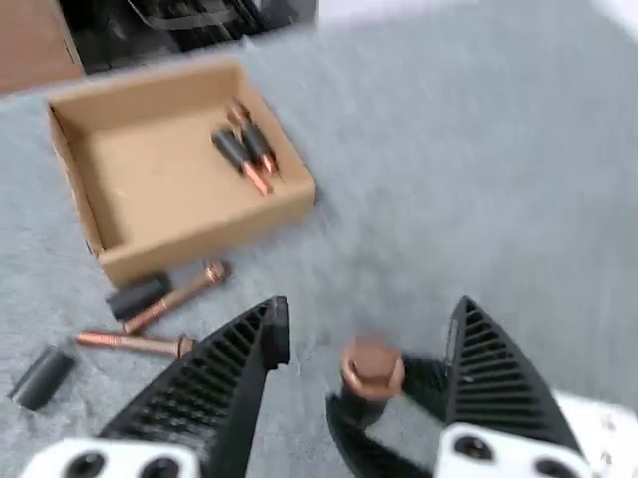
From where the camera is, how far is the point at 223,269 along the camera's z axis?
0.36 m

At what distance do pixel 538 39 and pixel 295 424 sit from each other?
0.53 metres

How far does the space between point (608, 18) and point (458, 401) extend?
2.264 ft

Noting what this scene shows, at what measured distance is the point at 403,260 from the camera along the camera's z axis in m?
0.37

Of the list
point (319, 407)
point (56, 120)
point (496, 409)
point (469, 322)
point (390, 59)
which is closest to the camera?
point (496, 409)

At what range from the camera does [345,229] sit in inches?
15.26

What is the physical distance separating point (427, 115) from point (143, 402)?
0.45 meters

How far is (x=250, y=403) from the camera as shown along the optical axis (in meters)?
0.10

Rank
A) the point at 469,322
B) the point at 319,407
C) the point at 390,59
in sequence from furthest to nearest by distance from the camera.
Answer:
the point at 390,59 > the point at 319,407 > the point at 469,322

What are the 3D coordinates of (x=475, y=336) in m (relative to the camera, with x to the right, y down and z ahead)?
(0.040, 0.024, 0.106)

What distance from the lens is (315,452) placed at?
284mm

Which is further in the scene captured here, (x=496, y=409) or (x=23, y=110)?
(x=23, y=110)

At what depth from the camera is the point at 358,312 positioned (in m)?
0.34

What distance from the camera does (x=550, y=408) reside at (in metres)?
0.09

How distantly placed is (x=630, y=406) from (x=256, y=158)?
33.5 cm

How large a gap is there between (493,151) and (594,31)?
0.28m

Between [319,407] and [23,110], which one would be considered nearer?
[319,407]

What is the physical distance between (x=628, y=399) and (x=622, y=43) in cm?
46.0

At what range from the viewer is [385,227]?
389 millimetres

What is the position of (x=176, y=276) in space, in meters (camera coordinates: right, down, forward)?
(-0.100, 0.034, 0.357)

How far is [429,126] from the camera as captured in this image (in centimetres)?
46.5

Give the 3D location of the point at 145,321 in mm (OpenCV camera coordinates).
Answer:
(-116, 64, 331)
